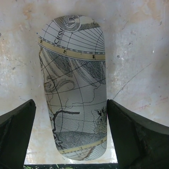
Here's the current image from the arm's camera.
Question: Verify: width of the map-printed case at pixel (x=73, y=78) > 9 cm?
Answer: No

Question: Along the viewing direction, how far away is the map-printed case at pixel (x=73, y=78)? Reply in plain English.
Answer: The map-printed case at pixel (x=73, y=78) appears at a camera distance of 4.7 in.

